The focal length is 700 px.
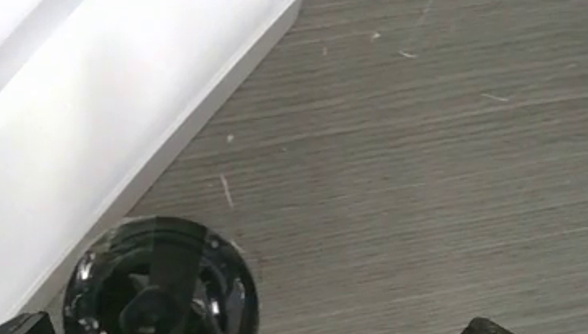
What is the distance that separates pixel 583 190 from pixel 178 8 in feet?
0.70

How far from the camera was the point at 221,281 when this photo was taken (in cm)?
21.1

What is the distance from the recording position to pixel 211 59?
0.34 m

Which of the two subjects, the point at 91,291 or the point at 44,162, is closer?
the point at 91,291

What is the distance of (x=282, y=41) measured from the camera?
1.136ft

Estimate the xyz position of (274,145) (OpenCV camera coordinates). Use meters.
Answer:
(-0.010, -0.010, 0.336)

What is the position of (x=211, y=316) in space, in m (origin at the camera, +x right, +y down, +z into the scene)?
(-0.025, 0.045, 0.207)

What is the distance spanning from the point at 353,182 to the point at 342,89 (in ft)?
0.15

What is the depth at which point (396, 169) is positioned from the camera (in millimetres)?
341

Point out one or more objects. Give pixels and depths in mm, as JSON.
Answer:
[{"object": "black-capped jar", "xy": [161, 313], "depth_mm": 204}]

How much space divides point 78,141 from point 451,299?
0.622ft

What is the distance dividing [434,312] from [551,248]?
6.6cm

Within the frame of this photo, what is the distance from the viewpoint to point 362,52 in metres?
0.35

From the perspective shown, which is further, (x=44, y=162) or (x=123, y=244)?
(x=44, y=162)

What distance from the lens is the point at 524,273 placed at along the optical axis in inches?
13.32

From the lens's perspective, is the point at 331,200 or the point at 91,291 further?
the point at 331,200

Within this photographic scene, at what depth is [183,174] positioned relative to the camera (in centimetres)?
32.9

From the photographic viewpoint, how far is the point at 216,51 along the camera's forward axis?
338mm
